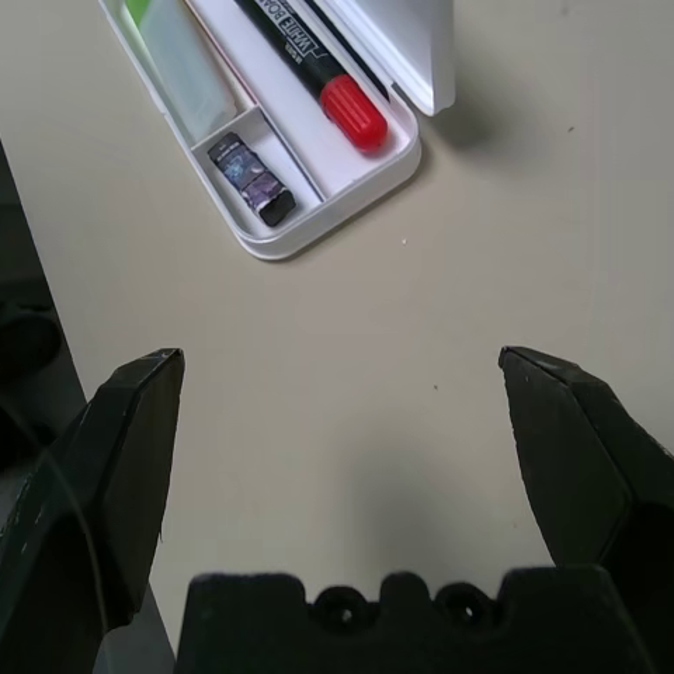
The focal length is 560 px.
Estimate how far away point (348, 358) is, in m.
0.22
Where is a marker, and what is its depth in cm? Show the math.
Location: (315, 66)
Edge pixels: (300, 80), (332, 54)
Size in the image = sqrt((332 - 300)^2 + (80 - 54)^2) = 41 px
True size ≈ 1.7 cm
Distance from the camera = focal length * true size / size in the image = 560 * 1.7 / 41 = 23.2 cm
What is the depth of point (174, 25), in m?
0.27
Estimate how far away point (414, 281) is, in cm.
21.7
